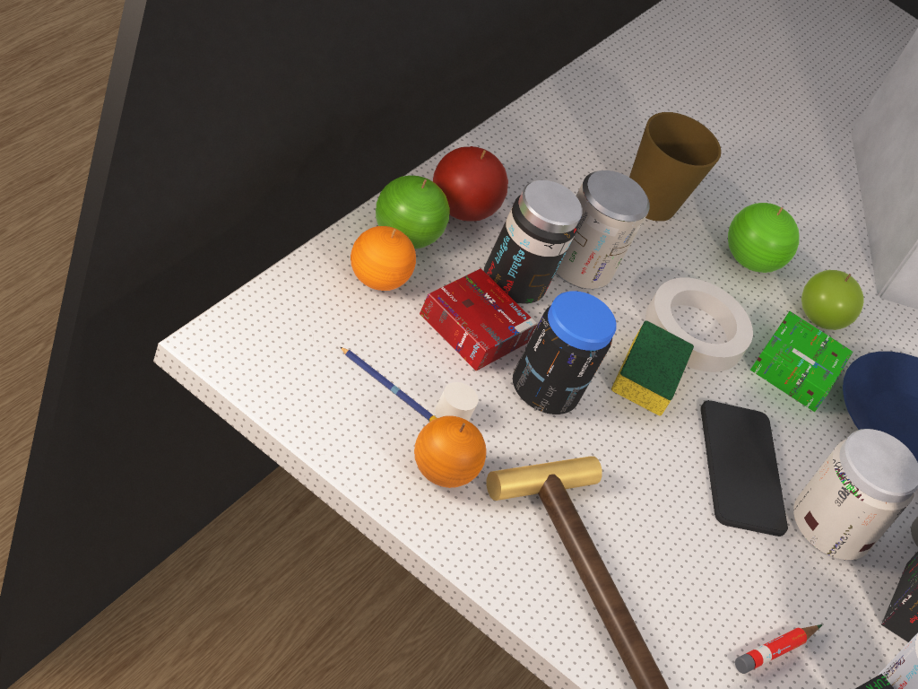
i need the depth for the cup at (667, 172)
1.79 metres

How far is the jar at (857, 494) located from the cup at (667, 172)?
0.44 metres

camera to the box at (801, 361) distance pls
1.72 metres

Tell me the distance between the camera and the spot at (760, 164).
1.99 metres

